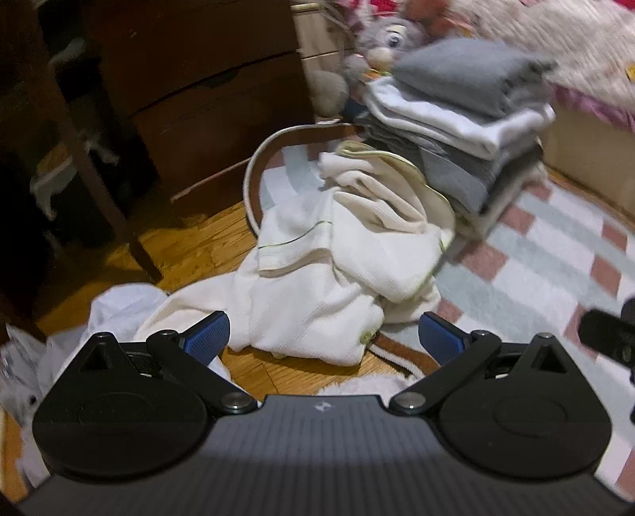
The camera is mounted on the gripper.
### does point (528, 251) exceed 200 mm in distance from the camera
Yep

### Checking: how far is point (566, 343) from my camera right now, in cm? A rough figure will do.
26 cm

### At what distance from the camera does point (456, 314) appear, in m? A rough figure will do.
0.34 m

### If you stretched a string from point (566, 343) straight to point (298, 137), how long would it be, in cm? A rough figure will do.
58 cm

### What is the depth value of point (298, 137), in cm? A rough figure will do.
56 cm

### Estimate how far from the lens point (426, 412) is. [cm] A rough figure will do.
6 cm

